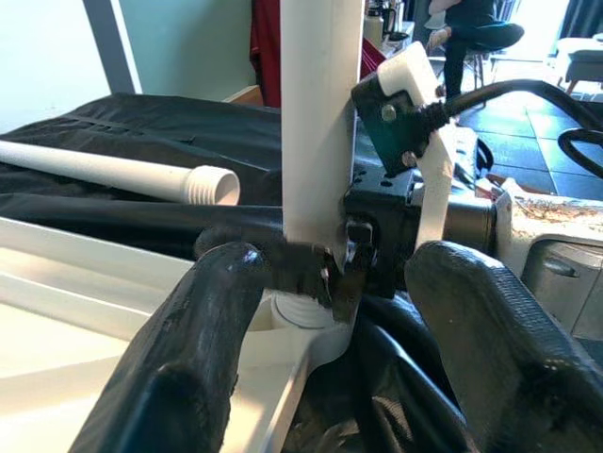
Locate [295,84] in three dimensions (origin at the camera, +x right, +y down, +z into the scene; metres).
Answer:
(-0.004, -0.055, 0.147)

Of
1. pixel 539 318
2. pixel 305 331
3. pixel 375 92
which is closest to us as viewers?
pixel 539 318

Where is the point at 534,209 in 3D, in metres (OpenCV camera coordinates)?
(0.095, -0.007, 0.157)

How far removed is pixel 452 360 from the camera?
0.276 ft

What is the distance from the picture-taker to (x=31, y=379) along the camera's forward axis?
0.193 metres

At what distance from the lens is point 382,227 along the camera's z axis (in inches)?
6.58

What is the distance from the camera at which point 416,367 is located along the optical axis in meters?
0.190

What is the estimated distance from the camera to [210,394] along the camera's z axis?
0.062m

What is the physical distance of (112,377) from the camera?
0.062 meters

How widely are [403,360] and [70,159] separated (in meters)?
0.356

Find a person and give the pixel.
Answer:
(466,24)

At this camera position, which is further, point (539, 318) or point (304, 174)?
point (304, 174)

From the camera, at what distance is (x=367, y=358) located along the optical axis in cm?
20.4

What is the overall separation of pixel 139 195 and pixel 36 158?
0.120 m

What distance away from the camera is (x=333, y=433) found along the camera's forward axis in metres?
0.188

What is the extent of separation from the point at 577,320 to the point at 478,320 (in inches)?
4.48

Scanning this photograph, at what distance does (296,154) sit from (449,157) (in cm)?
6.0

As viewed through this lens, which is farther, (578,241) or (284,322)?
(284,322)
